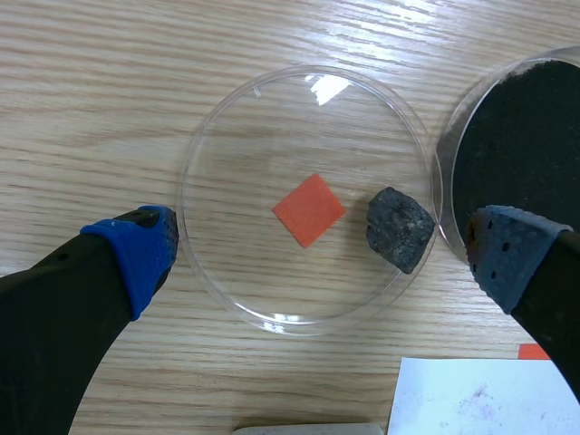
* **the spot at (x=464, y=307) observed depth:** 152 mm
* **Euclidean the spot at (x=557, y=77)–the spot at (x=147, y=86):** 152 mm
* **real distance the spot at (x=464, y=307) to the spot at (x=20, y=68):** 183 mm
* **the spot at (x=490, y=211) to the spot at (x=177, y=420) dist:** 135 mm
